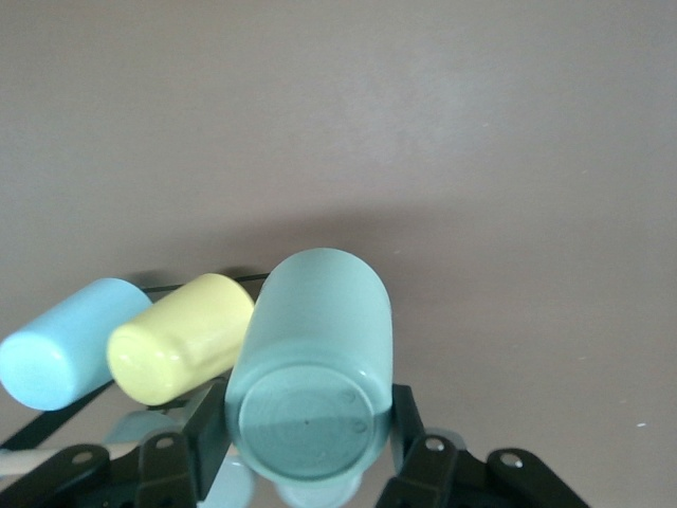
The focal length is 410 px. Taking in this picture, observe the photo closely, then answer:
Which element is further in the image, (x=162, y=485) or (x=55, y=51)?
(x=55, y=51)

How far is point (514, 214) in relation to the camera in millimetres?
376

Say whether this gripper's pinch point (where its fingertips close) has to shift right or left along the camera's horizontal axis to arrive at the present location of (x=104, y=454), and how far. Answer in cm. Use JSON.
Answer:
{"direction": "left", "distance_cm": 5.2}

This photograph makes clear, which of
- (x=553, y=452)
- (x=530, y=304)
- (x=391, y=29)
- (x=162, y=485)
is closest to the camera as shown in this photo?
(x=162, y=485)

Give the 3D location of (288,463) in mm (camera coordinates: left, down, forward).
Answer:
(18, 70, 137)

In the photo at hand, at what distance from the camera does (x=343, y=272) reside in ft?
0.602

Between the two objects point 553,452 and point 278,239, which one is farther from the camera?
point 553,452

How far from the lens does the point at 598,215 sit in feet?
1.220

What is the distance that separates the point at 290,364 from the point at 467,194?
0.957 feet

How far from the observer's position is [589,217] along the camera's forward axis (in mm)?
373

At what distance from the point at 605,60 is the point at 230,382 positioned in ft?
1.286

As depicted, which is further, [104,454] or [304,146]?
[304,146]

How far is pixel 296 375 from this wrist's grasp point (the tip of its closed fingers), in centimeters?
4.1

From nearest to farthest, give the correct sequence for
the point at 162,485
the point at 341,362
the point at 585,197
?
the point at 162,485 < the point at 341,362 < the point at 585,197

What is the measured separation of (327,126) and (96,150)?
21.9cm

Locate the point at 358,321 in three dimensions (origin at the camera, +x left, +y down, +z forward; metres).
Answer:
(-0.006, 0.024, 0.151)

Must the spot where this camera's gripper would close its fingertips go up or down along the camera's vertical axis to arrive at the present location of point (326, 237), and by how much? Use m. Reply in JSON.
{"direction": "up", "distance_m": 0.077}

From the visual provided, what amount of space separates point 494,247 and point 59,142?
1.382 ft

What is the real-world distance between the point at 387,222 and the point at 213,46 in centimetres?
22.0

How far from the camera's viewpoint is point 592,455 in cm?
42.7

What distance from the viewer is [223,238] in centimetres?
39.5

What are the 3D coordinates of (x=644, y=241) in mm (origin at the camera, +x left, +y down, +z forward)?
(-281, -13, 375)

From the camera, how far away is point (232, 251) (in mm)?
397

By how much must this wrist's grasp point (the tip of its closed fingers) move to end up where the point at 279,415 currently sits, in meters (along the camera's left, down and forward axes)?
(0.009, -0.008, -0.031)

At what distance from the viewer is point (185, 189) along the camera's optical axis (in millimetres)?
386

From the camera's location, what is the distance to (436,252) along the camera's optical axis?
0.387 m

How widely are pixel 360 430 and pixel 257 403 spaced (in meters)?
0.034
